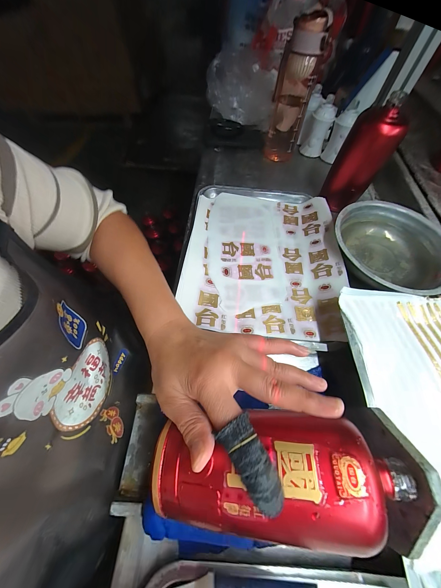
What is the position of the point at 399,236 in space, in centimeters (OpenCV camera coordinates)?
(35.1, -11.3, 40.8)

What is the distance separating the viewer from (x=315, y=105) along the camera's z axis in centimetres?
54.0

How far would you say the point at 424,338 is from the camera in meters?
0.276

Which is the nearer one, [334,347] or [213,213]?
[334,347]

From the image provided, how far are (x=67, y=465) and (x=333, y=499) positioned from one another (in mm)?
202

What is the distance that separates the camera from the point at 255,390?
164 millimetres

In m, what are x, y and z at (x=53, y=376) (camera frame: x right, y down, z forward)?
(-0.135, 0.067, 0.172)

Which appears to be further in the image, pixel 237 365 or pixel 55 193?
pixel 55 193

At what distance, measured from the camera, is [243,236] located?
0.415m

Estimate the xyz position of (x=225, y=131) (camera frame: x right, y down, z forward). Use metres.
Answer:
(0.016, -0.491, 0.638)

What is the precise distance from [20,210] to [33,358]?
0.145 m

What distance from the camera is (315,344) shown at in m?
0.298

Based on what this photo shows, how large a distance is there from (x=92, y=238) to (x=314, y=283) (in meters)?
0.345

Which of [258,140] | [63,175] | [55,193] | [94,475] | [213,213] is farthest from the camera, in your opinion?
[258,140]

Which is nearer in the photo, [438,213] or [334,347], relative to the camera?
[334,347]

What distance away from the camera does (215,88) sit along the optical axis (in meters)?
0.666

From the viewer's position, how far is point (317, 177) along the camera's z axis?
535 mm

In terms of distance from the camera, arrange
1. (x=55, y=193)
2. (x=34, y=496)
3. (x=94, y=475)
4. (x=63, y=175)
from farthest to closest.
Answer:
1. (x=63, y=175)
2. (x=55, y=193)
3. (x=94, y=475)
4. (x=34, y=496)

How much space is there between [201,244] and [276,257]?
14.2cm

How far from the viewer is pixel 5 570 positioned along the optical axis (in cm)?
11.9

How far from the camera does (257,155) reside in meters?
0.590

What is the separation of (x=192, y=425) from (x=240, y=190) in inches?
18.18

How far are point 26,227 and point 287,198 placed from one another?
0.454 metres
